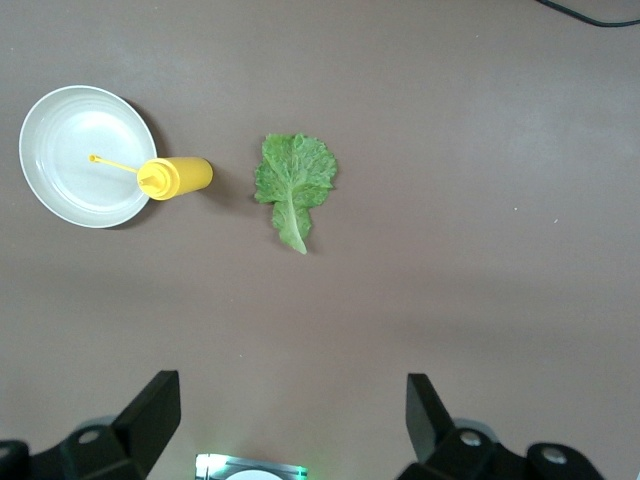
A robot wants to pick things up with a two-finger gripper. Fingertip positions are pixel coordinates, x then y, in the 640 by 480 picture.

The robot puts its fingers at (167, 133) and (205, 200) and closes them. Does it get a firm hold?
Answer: No

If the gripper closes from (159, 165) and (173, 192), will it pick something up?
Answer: No

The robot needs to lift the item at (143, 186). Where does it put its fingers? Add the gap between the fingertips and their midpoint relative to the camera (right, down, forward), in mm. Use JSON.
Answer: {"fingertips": [[162, 149], [172, 206]], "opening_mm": 66, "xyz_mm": [-181, -74, 450]}

